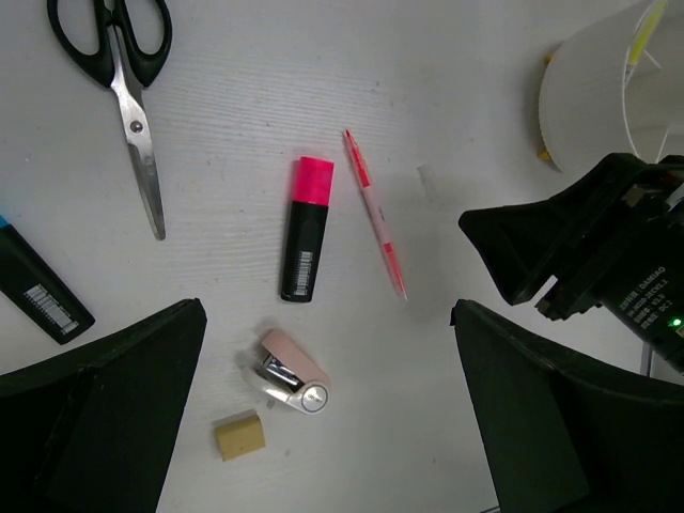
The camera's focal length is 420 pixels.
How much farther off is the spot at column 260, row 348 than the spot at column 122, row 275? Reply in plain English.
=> That's about 4.4 centimetres.
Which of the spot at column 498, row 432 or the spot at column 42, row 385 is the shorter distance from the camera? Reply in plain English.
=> That would be the spot at column 42, row 385.
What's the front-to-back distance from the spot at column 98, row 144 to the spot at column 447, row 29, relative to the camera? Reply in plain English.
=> Roughly 9.0 centimetres.
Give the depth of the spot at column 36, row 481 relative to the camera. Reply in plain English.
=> Approximately 7.0 centimetres.
